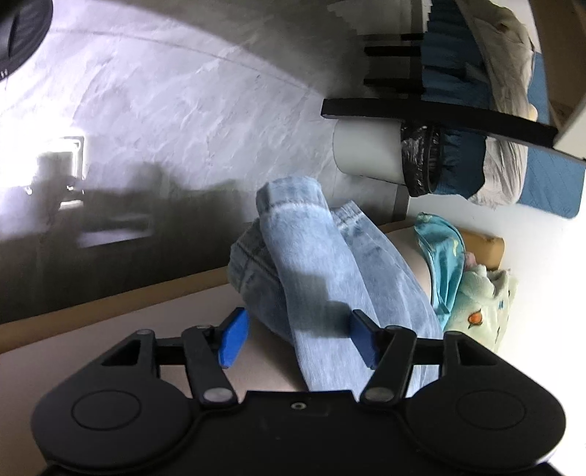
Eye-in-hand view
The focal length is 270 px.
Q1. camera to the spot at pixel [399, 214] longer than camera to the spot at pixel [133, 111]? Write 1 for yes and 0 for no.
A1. 1

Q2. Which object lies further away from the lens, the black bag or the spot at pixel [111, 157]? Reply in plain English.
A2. Of the black bag and the spot at pixel [111, 157], the one sitting further away is the black bag.

